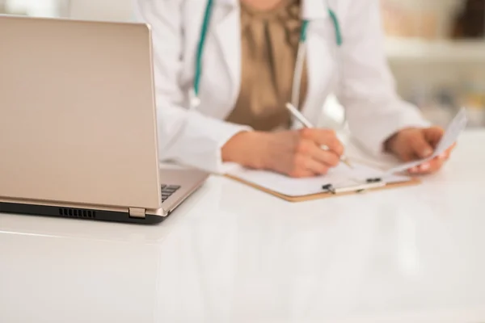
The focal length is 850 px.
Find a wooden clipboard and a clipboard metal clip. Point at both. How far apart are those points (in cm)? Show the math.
Wooden clipboard: pixel (324, 194), depth ≈ 125.6 cm
Clipboard metal clip: pixel (356, 187), depth ≈ 127.7 cm
Gap across the image ≈ 5.1 cm
Depth gap = 127.7 - 125.6 = 2.1 cm
Total distance = sqrt(gap across the image^2 + depth gap^2) = sqrt(5.1^2 + 2.1^2) = 5.5 cm
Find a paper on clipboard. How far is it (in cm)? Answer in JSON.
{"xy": [315, 182], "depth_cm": 130.8}
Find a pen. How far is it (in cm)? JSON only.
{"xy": [309, 125], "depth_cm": 139.4}
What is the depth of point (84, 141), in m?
1.08
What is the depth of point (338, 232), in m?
1.11
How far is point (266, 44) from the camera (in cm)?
169.5
